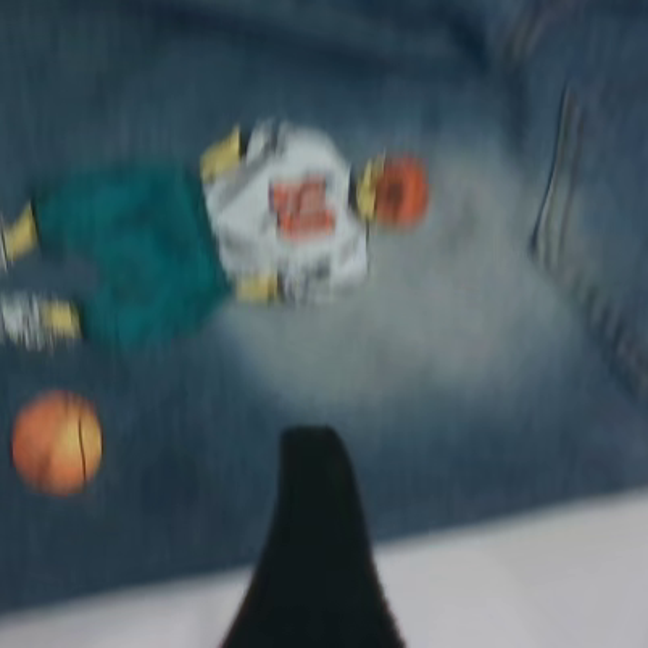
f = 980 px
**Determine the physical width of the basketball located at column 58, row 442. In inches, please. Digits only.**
0.9

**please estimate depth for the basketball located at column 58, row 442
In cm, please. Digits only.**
25.6

